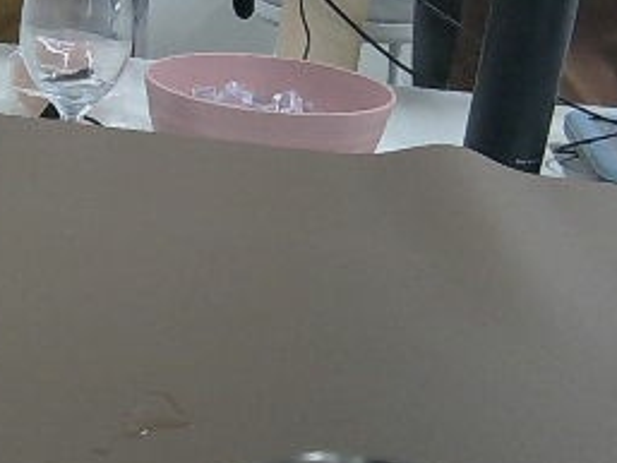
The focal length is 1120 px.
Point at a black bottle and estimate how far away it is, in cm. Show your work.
Position in the image: (524, 49)
Edge pixels: (486, 34), (566, 51)
Size in pixels = sqrt((566 - 486)**2 + (51 - 34)**2) = 82 px
Actual size ~ 6.7 cm
Distance = focal length * actual size / size in pixels = 1120 * 6.7 / 82 = 91.5 cm
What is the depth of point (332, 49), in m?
1.24
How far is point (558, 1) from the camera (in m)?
0.93
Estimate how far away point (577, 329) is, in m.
0.47
